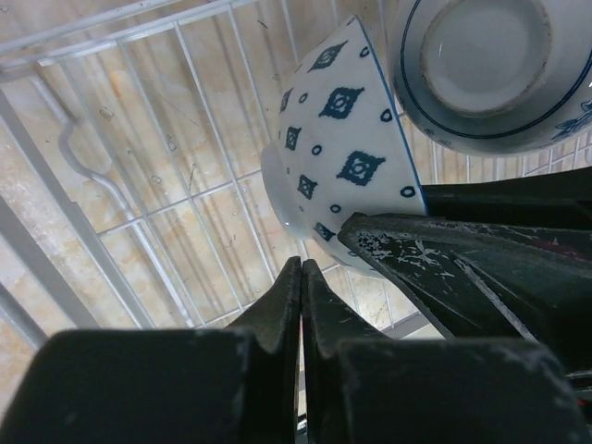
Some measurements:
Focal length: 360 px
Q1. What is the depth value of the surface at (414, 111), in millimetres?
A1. 180 millimeters.

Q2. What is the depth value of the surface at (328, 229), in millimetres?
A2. 130 millimeters.

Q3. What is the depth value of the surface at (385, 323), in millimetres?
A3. 363 millimeters.

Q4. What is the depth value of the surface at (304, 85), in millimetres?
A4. 130 millimeters.

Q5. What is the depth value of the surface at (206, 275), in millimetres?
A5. 274 millimeters.

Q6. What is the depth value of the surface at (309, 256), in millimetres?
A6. 298 millimeters.

